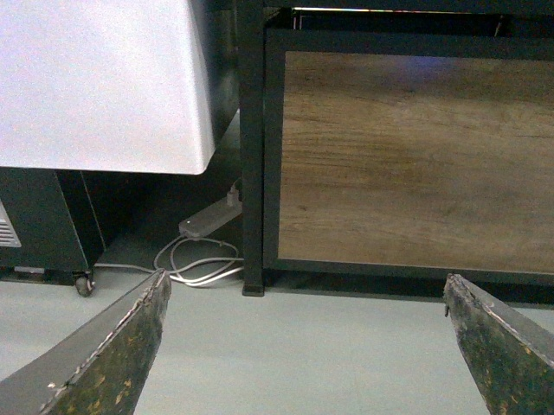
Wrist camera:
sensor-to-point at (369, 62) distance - 497 mm
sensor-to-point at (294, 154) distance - 586 mm
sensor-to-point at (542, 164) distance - 561 mm
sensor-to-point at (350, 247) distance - 692 mm
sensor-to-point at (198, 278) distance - 821 mm
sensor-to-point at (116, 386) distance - 74 mm
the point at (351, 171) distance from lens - 594 mm
